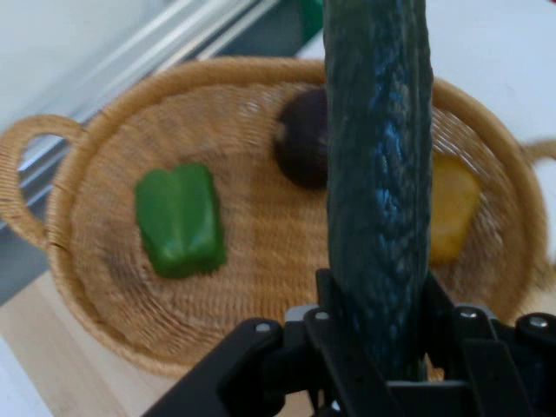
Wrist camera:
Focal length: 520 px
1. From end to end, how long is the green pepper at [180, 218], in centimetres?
8.4 centimetres
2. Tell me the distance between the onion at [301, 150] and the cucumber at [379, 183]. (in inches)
10.2 inches
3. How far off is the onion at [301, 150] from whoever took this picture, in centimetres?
40.9 centimetres
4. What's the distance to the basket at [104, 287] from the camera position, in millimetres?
407 millimetres
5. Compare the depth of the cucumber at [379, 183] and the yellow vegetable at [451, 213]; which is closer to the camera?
The cucumber
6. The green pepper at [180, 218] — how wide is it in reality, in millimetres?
60 millimetres
